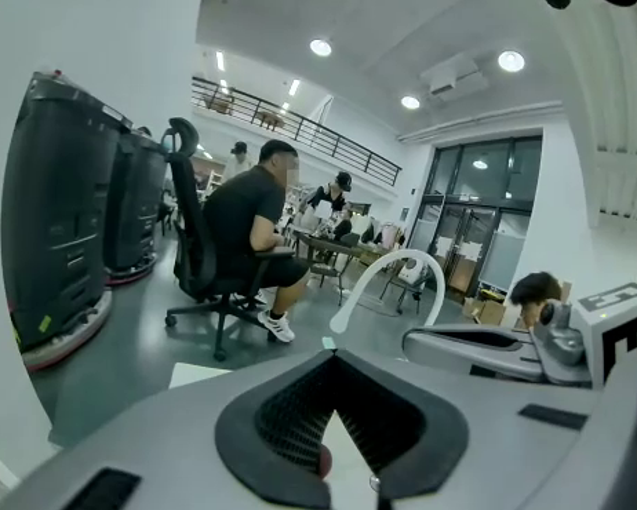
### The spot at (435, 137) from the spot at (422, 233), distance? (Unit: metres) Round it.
3.04 m

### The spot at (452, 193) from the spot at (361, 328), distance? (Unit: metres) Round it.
5.19 m

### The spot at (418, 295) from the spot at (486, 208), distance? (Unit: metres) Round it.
3.45 m

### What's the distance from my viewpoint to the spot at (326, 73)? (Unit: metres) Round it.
4.60 m

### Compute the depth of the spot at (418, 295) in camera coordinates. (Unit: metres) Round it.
2.74 m

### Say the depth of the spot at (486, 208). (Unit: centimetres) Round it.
414 cm

